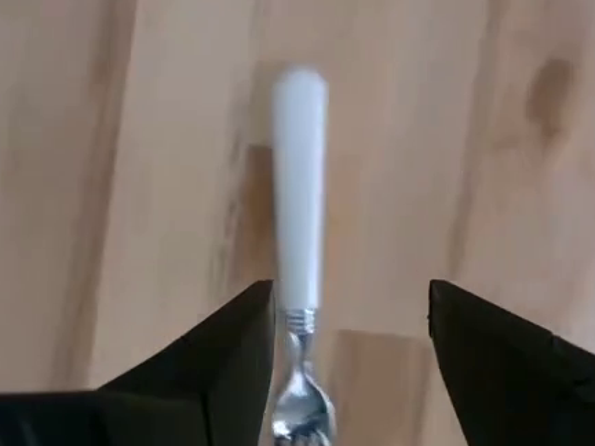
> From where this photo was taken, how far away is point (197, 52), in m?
Its depth is about 0.158 metres.
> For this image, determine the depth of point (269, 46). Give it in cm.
That's 16.0 centimetres.
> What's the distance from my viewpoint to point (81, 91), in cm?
15.7 centimetres or so.
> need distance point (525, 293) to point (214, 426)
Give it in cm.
I'd say 15.5 centimetres.
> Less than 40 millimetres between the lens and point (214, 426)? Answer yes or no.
No.
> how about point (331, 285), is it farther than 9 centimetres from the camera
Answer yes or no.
Yes.
